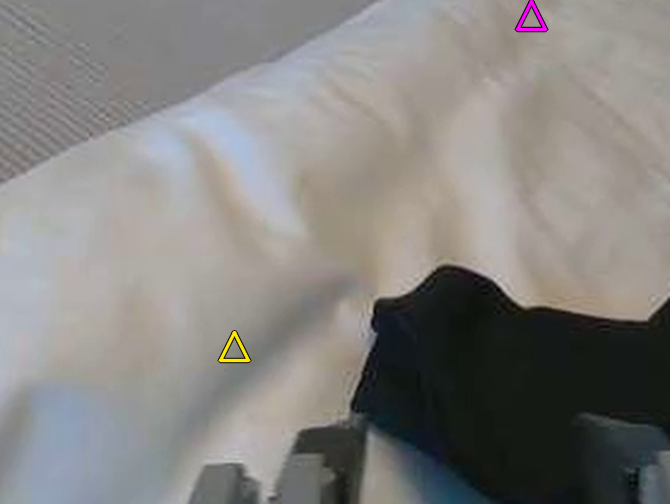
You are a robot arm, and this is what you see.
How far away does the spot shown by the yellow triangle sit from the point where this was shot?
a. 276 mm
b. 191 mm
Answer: a.
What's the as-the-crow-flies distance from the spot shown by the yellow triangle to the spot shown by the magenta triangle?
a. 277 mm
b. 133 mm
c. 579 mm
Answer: c.
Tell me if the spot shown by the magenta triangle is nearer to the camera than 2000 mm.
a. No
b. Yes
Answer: b.
